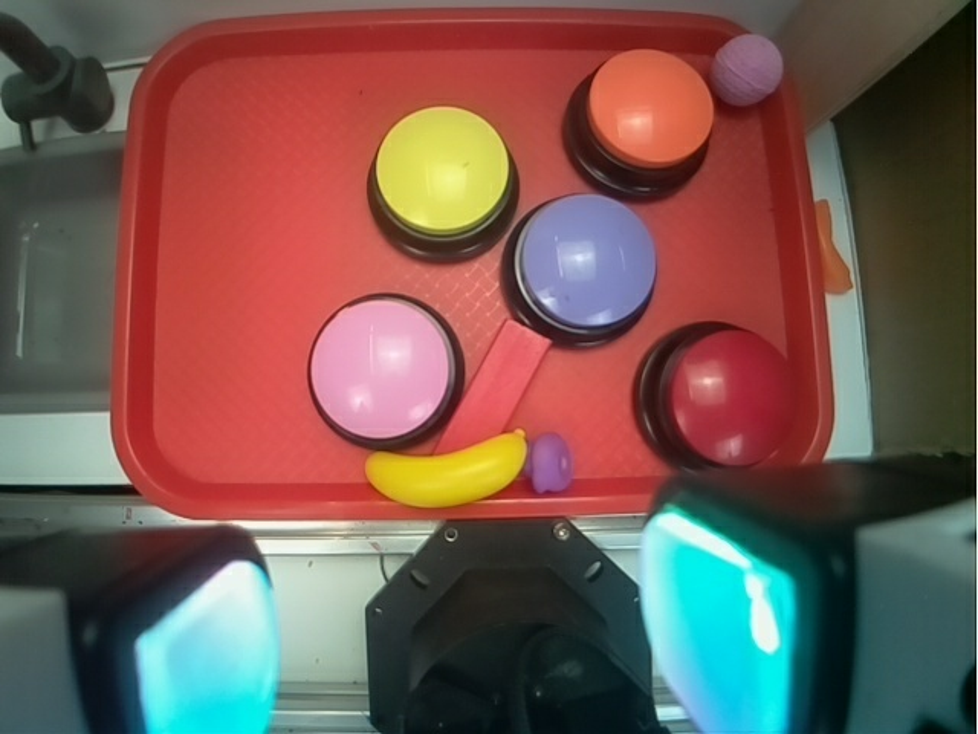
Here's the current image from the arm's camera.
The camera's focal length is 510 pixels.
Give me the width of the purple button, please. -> ~3.0 in.
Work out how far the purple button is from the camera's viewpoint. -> ~10.3 in.
